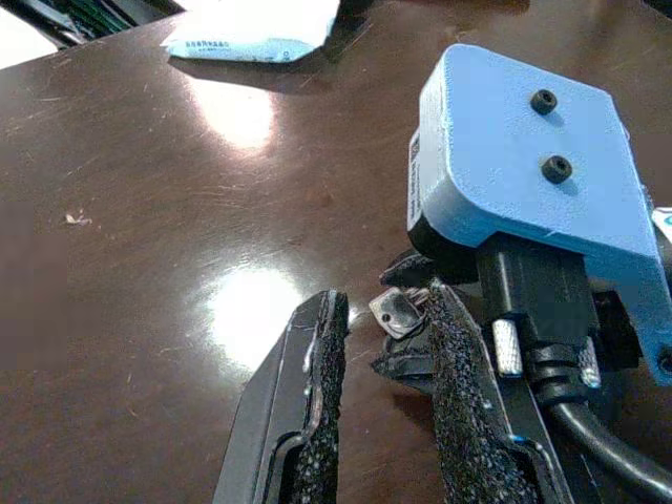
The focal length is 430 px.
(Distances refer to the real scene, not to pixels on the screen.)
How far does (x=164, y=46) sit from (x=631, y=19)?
405 mm

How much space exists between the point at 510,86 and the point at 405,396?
0.489 feet

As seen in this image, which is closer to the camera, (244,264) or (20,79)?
(244,264)

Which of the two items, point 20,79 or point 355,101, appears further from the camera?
point 20,79

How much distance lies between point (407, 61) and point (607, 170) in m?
0.285

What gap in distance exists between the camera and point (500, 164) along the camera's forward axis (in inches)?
3.77

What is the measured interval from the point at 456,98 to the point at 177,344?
0.202 m

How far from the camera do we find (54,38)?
2.418ft

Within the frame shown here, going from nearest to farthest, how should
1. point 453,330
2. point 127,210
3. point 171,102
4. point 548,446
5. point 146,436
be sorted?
point 548,446 < point 453,330 < point 146,436 < point 127,210 < point 171,102

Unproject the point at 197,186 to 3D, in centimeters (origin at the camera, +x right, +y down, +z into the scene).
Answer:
(-10.2, -4.6, 30.9)

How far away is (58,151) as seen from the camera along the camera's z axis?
1.173 feet

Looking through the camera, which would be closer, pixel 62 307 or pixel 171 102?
pixel 62 307

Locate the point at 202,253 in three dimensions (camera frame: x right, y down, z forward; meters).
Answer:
(-0.088, 0.003, 0.273)

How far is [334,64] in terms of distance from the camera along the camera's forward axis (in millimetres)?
367

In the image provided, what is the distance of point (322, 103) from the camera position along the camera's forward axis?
34.0 centimetres

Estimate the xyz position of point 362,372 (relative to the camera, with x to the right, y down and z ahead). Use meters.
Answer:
(0.012, 0.062, 0.214)

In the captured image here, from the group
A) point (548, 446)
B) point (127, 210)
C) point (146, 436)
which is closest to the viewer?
point (548, 446)

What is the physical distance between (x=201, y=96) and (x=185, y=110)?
0.83 inches

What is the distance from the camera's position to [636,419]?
18.4 centimetres

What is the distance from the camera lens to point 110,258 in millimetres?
282

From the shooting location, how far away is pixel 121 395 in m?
0.224

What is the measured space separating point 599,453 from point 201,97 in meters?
0.382

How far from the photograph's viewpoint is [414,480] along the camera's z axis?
18.5 centimetres
